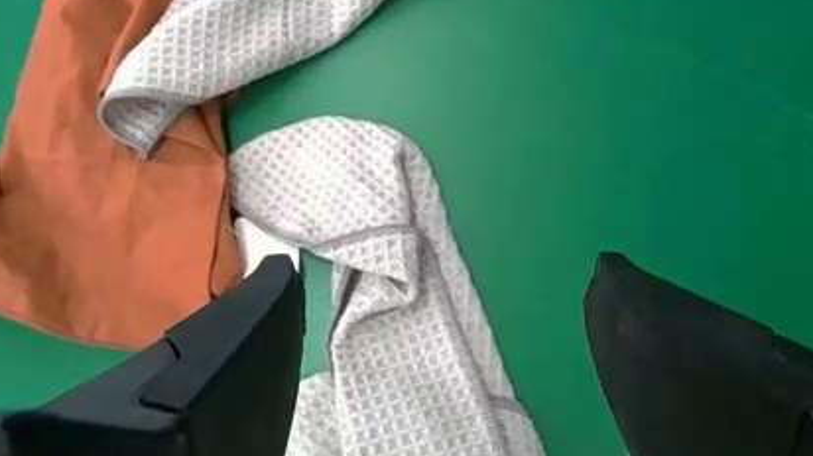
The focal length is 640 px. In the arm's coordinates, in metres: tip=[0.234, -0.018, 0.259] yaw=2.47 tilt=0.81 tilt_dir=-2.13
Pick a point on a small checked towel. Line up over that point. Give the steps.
Small checked towel: at (414, 449)
Going straight down, the gripper lands at: (460, 415)
Error right in the image ≈ -0.021 m
Error up in the image ≈ -0.015 m
Image right, in the arm's axes = (cos(yaw), sin(yaw)) = (cos(2.47), sin(2.47)) = (-0.783, 0.622)
Image up, in the arm's axes = (-sin(yaw), cos(yaw)) = (-0.622, -0.783)
Move = error right * image right + error up * image up = -0.021 * (-0.783, 0.622) + (-0.015) * (-0.622, -0.783) = (0.026, -0.001) m
Goal = tip + move = (0.234, -0.018) + (0.026, -0.001) = (0.260, -0.019) m
Distance to move = sqrt(0.026^2 + (-0.001)^2) = 0.026 m
Lined up already (within 0.02 m)? 0.026 >= 0.02, so no
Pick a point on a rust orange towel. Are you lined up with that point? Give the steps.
Rust orange towel: at (77, 242)
Going straight down, the gripper lands at: (460, 415)
Error right in the image ≈ -0.222 m
Error up in the image ≈ 0.099 m
Image right, in the arm's axes = (cos(yaw), sin(yaw)) = (cos(2.47), sin(2.47)) = (-0.783, 0.622)
Image up, in the arm's axes = (-sin(yaw), cos(yaw)) = (-0.622, -0.783)
Move = error right * image right + error up * image up = -0.222 * (-0.783, 0.622) + 0.099 * (-0.622, -0.783) = (0.112, -0.216) m
Goal = tip + move = (0.234, -0.018) + (0.112, -0.216) = (0.346, -0.234) m
Distance to move = sqrt(0.112^2 + (-0.216)^2) = 0.243 m
Lined up (within 0.02 m)? 0.243 >= 0.02, so no
